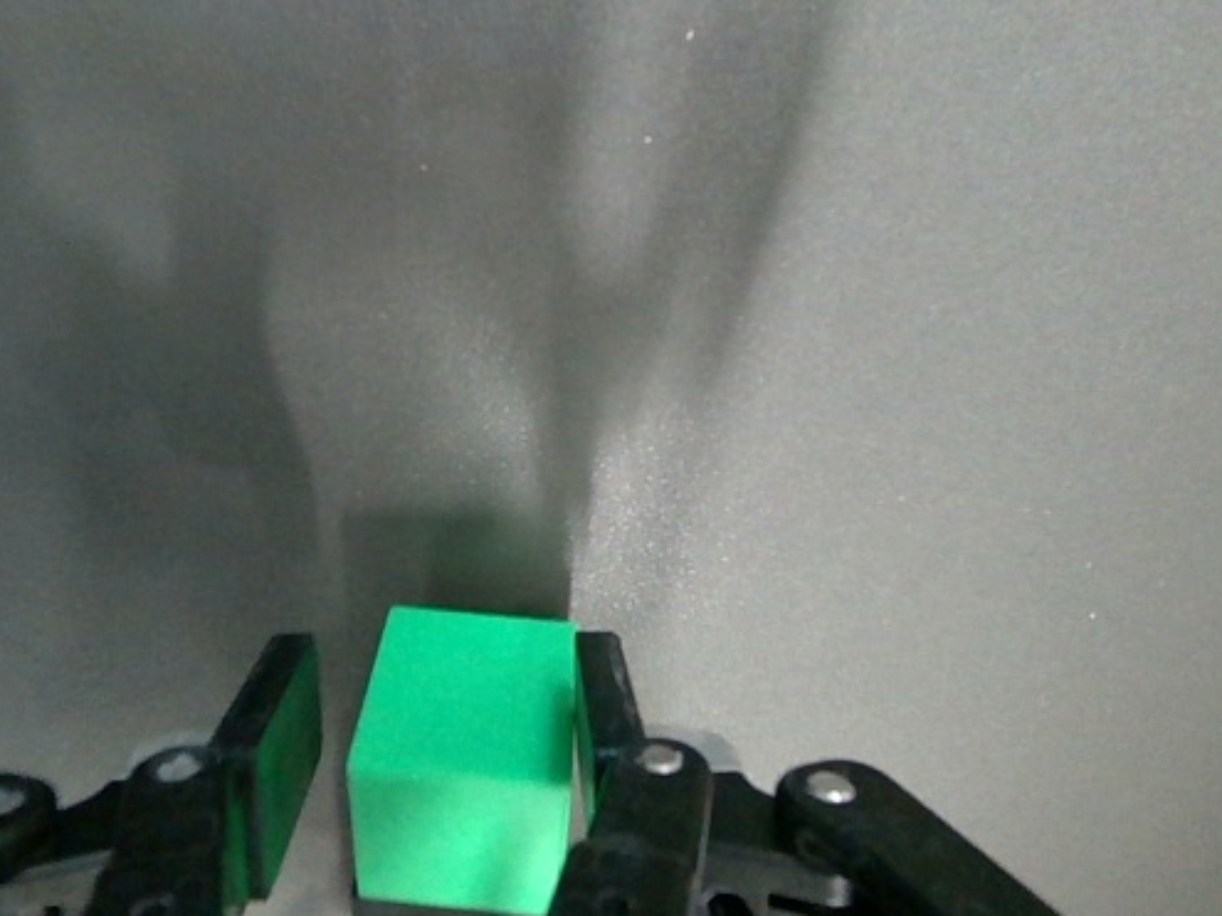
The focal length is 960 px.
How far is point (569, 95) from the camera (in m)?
0.136
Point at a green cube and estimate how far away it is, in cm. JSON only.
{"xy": [457, 774], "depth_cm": 13.7}
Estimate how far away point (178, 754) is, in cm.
11.8
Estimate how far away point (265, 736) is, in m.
0.128
